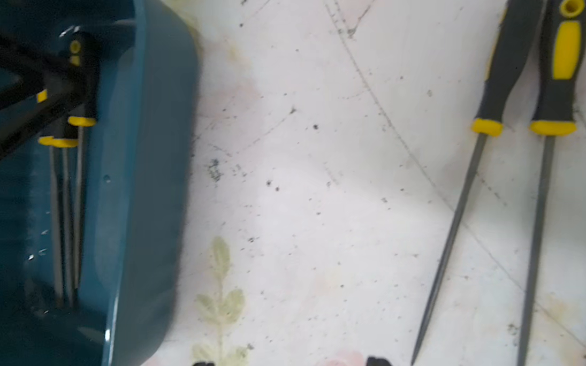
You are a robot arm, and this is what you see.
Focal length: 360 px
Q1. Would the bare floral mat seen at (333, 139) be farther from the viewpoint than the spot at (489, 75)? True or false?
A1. true

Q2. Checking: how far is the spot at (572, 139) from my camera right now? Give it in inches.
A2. 6.6

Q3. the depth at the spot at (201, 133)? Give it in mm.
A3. 234

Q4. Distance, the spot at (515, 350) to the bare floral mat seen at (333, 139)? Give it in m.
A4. 0.133

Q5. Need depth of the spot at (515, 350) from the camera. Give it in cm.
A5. 17.7

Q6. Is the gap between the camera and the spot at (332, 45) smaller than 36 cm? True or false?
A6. true

